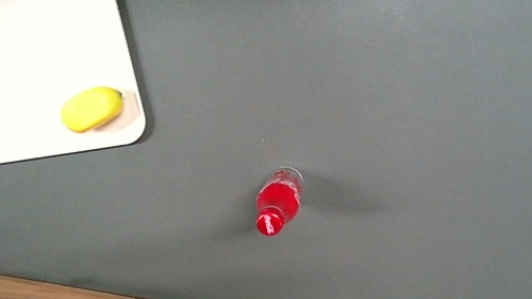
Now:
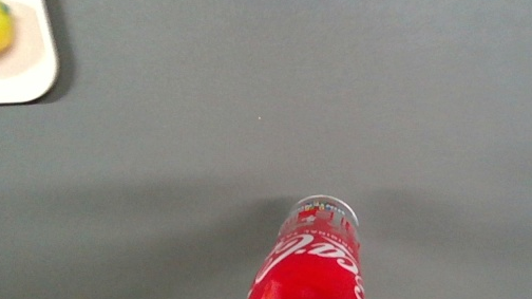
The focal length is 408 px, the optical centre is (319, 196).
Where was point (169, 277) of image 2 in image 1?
[216, 247]
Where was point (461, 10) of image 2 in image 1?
[380, 63]
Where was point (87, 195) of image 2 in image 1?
[163, 197]
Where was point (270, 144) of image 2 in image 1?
[272, 155]
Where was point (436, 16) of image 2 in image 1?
[364, 68]
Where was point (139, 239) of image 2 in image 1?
[196, 223]
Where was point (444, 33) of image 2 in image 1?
[371, 78]
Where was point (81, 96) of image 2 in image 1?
[159, 137]
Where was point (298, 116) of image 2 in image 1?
[287, 137]
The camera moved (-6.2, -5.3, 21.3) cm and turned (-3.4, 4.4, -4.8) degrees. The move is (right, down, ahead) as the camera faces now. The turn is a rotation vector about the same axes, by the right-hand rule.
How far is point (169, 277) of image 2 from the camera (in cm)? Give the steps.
Same point in image 1: (216, 247)
Lens distortion: small
Without the rotation = (216, 247) rotated by (3.4, -4.4, 4.8) degrees = (180, 213)
Parallax in y = 213 - 277 = -64 px
Pixels from centre = 213 - 196 = 17 px
Depth = (focal length · move down - pixels from centre · move ahead) / parallax = (408 · (-5.3) - 17 · 21.3) / (-64) = (-2162.4 - 362.1) / (-64) = -2524.5 / (-64) = 39.4 cm
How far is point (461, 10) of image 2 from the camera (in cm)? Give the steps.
Same point in image 1: (380, 63)
Lens distortion: small
Without the rotation = (380, 63) rotated by (3.4, -4.4, 4.8) degrees = (361, 41)
Parallax in x = 361 - 461 = -100 px
Pixels from centre = 361 - 319 = 42 px
Depth = (focal length · move right - pixels from centre · move ahead) / parallax = (408 · (-6.2) - 42 · 21.3) / (-100) = (-2529.6 - 894.6) / (-100) = -3424.2 / (-100) = 34.2 cm
